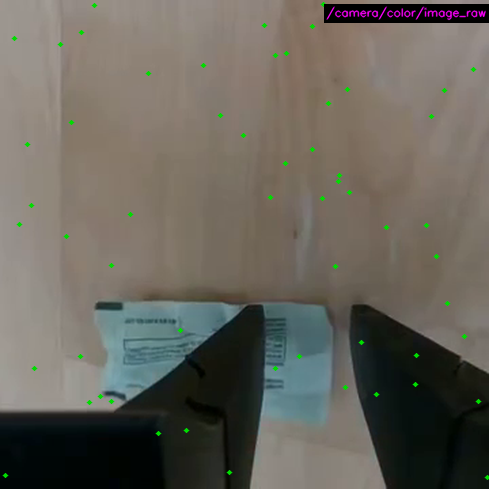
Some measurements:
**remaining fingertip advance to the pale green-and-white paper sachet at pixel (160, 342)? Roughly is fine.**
9 millimeters

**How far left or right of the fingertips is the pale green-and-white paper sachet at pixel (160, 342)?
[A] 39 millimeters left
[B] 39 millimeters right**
[A] 39 millimeters left

